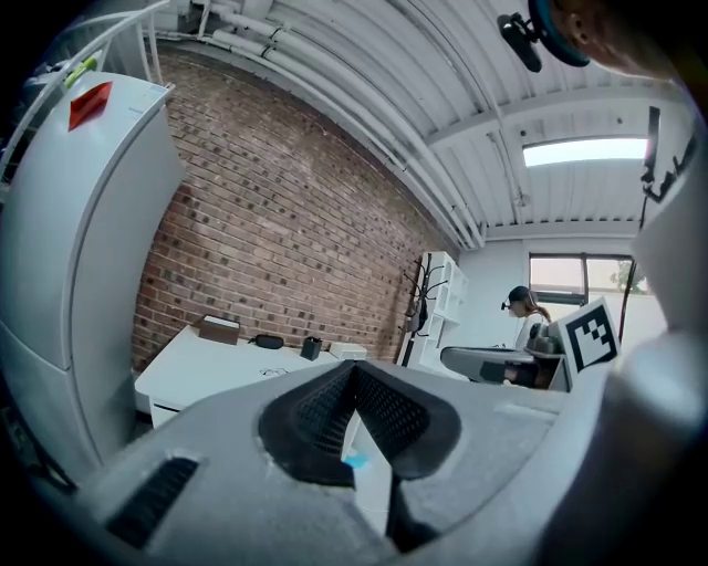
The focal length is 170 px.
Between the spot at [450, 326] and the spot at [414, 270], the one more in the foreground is the spot at [414, 270].
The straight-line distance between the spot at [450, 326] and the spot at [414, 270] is 1.23 meters.
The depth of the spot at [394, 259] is 1.62 meters.
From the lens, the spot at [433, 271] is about 1.64 meters away.
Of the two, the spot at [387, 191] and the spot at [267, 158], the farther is the spot at [387, 191].
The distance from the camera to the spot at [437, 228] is 2.19 meters.
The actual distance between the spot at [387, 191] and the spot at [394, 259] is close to 0.68 meters.
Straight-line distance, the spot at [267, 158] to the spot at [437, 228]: 2.20 meters.
